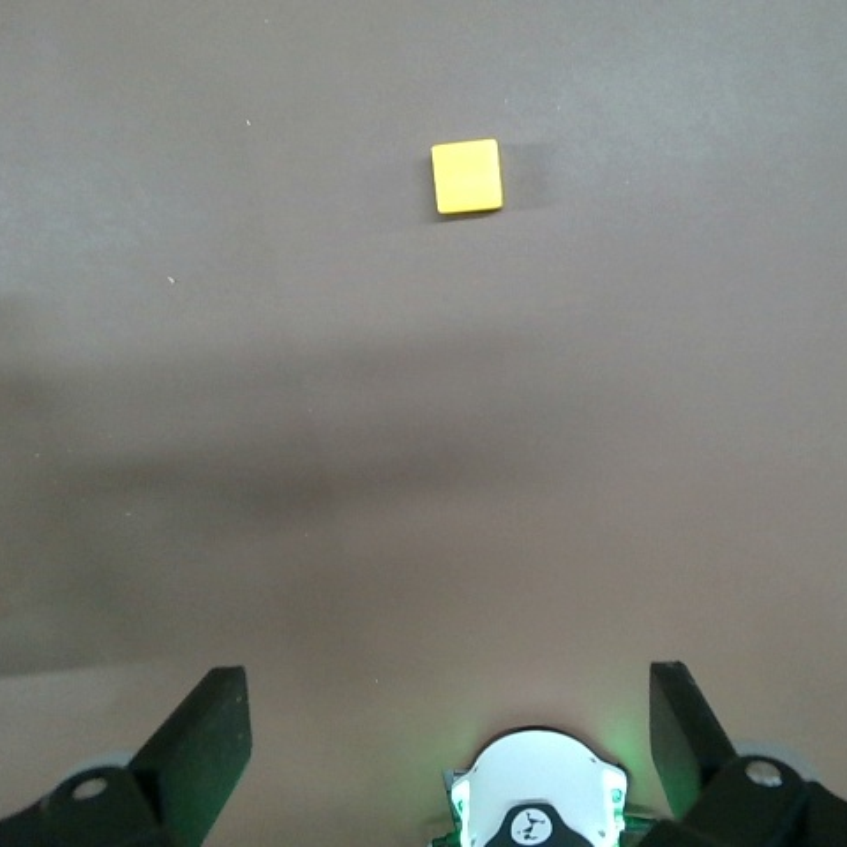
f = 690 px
> Under 60 cm from my fingertips to the block? (yes/no)
yes
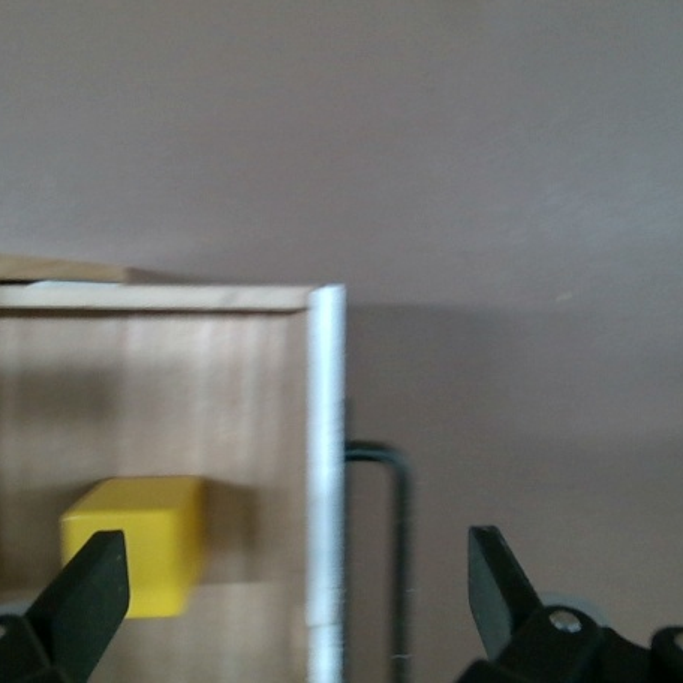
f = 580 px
> Under 6 cm from my fingertips to the block @ (140,539)? (yes/no)
no
